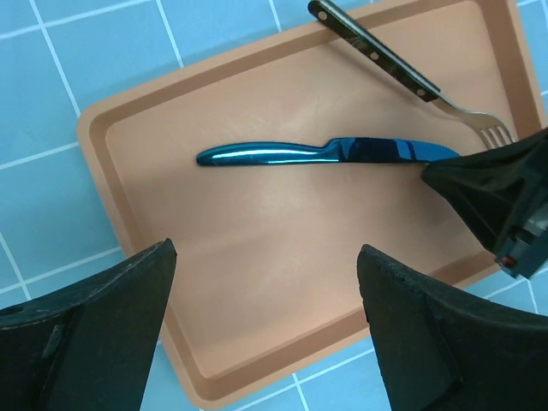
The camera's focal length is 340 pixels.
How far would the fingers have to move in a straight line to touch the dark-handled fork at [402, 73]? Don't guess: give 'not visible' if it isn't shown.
0.175 m
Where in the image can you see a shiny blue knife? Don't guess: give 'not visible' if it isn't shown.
[324, 152]
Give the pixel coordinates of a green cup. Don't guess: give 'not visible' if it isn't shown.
not visible
